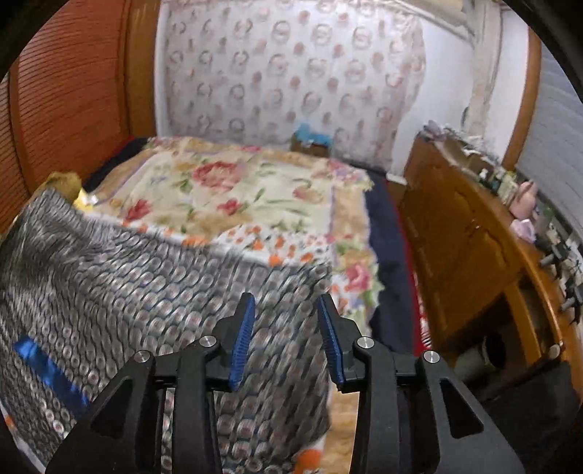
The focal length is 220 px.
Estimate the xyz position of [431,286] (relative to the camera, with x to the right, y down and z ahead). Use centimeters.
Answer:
(91.4, 27.8, 117.5)

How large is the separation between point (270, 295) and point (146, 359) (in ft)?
0.628

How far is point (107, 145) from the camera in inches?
33.29

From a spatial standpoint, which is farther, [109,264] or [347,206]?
[347,206]

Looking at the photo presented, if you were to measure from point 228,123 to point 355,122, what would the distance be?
3.614 feet

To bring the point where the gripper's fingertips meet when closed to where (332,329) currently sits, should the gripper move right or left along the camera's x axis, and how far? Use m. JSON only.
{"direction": "right", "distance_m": 0.019}

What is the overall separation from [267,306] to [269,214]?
607 millimetres

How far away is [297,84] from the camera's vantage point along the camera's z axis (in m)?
1.489

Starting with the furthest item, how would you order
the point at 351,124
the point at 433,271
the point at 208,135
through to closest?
the point at 208,135
the point at 351,124
the point at 433,271

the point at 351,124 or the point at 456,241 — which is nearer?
the point at 456,241

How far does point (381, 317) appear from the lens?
54.5 cm

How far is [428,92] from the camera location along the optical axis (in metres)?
1.277

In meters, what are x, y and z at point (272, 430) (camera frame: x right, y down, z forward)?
(-0.012, 0.164, 0.144)

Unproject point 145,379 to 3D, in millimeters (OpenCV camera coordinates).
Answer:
(-43, 43, 50)

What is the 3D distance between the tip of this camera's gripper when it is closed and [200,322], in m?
0.132

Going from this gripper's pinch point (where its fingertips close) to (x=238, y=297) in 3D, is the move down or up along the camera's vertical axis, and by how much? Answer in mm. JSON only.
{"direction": "down", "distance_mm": 25}

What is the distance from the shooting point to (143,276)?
0.239 metres

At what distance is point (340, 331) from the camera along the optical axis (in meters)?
0.087

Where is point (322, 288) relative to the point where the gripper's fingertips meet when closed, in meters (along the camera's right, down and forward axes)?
(0.041, 0.016, 0.120)

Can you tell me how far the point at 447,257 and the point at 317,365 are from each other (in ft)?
4.130

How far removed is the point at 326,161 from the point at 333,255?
0.726 metres

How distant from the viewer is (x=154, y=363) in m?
0.059

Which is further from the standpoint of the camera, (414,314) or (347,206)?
(347,206)

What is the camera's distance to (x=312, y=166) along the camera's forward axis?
45.42 inches

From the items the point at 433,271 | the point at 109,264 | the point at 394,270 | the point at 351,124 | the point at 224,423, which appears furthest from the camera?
the point at 351,124

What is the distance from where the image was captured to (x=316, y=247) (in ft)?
2.304

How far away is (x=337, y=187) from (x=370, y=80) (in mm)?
1131
